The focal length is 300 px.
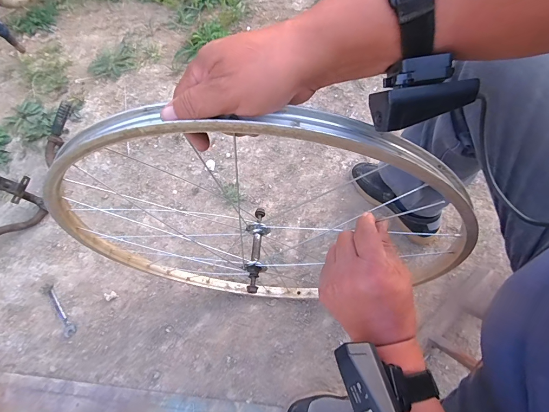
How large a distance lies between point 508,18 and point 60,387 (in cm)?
94.0

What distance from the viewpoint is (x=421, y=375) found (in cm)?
26.9

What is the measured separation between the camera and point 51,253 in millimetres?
785

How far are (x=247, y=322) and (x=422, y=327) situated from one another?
16.08 inches

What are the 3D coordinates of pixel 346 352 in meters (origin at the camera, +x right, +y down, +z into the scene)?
(0.061, 0.125, 0.260)

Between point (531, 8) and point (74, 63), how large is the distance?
1225 millimetres

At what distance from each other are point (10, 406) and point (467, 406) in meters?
0.87

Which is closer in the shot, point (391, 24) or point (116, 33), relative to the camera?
point (391, 24)

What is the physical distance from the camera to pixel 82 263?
777mm

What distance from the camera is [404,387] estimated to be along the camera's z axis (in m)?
0.25

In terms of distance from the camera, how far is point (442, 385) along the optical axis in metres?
0.66

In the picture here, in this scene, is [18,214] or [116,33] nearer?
[18,214]

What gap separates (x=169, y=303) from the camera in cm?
74.8

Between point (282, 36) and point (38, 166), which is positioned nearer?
point (282, 36)

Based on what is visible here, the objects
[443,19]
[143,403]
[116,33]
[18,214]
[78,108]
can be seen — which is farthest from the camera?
[116,33]

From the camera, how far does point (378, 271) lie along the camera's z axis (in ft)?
0.91

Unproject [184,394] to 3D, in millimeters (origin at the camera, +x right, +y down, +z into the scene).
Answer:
(-197, 415, 672)

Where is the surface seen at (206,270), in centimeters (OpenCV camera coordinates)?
(-17.5, 16.6, 78.4)

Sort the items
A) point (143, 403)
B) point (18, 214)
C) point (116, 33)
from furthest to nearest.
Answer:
point (116, 33) → point (18, 214) → point (143, 403)

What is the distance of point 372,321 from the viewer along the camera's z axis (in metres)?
0.28

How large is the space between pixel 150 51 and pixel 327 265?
3.397ft

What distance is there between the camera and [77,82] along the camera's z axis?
988 mm
